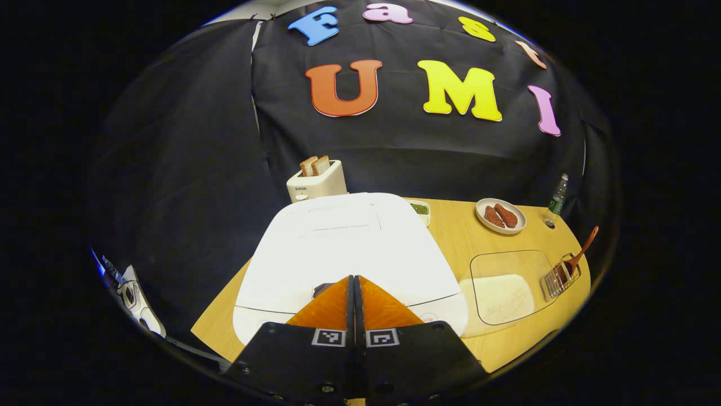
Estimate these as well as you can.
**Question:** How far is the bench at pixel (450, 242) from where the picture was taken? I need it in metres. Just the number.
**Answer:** 0.445

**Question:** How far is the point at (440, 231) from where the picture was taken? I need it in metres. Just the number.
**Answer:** 0.496

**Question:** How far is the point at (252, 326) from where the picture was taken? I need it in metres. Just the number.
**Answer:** 0.106

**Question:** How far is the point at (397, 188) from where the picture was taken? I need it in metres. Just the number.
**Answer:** 0.781

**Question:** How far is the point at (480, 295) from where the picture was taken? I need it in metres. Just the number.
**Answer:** 0.260

